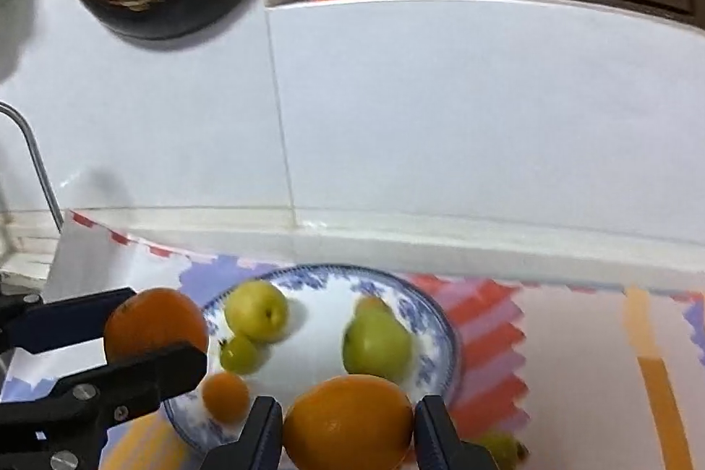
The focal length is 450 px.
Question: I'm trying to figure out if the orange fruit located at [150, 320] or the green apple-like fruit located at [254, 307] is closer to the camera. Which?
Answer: the orange fruit

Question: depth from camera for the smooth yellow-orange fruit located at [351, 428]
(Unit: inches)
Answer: ~4.3in

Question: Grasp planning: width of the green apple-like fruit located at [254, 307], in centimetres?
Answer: ~4.7cm

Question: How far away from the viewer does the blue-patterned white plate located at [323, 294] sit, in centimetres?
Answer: ~37.9cm

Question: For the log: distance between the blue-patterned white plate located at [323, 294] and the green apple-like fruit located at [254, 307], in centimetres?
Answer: ~7.6cm

